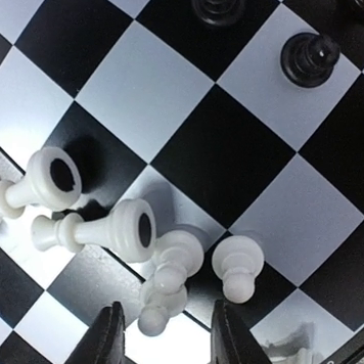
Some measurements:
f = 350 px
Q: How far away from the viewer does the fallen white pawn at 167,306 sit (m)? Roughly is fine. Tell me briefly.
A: About 0.09 m.
